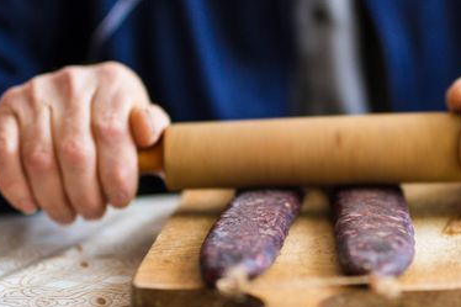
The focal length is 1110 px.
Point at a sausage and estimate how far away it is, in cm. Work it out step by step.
Location: (248, 233)
Endpoints: (203, 279), (292, 190)
Size in pixels = sqrt((292 - 203)^2 + (279 - 190)^2) = 126 px
Physical size: about 8.2 cm
Distance = focal length * physical size / size in pixels = 1110 * 8.2 / 126 = 72.2 cm
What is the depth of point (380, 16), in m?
1.070
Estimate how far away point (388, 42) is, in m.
1.068
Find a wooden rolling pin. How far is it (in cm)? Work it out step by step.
Location: (310, 151)
Endpoints: (139, 158), (457, 146)
Size in pixels = sqrt((457 - 139)^2 + (158 - 146)^2) = 318 px
Physical size: about 23.9 cm
Distance = focal length * physical size / size in pixels = 1110 * 23.9 / 318 = 83.4 cm
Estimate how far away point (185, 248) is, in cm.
75.9
